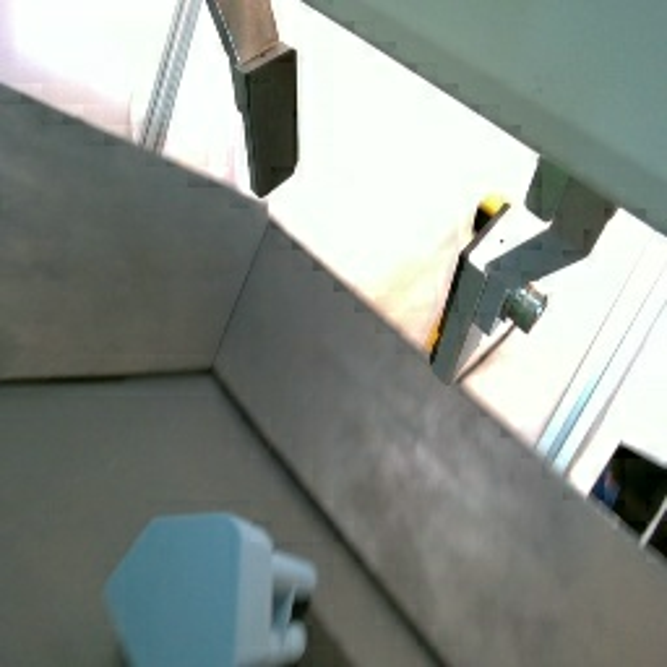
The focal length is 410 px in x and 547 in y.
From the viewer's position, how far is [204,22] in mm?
897

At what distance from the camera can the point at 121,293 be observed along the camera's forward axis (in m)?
0.442

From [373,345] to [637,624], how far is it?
339 millimetres

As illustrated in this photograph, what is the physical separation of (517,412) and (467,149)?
0.299 m

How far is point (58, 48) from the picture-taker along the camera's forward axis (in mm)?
813

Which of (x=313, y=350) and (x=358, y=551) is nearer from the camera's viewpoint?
(x=358, y=551)

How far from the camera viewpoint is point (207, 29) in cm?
89.6

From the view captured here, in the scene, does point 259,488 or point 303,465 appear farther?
point 303,465

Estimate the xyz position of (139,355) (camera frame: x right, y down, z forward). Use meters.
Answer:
(-0.208, 0.016, 0.453)

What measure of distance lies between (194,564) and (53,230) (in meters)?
0.335

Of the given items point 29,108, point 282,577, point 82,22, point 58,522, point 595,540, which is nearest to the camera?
point 282,577

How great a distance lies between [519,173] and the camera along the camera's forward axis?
1.853 ft

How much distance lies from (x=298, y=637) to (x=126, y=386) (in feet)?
0.899

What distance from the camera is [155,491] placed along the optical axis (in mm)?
356

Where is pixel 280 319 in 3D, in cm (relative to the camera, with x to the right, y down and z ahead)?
(-6.3, -1.8, 56.6)

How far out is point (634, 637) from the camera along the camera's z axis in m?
0.375

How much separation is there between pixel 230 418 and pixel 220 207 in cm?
22.8

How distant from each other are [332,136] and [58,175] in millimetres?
465

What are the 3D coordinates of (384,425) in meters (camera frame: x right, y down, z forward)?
(0.070, 0.080, 0.485)

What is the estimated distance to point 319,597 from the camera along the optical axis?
36.4 cm

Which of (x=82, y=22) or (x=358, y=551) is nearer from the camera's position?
(x=358, y=551)

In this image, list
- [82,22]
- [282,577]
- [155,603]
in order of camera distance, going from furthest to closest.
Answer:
1. [82,22]
2. [282,577]
3. [155,603]

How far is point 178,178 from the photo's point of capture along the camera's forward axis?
1.710 feet
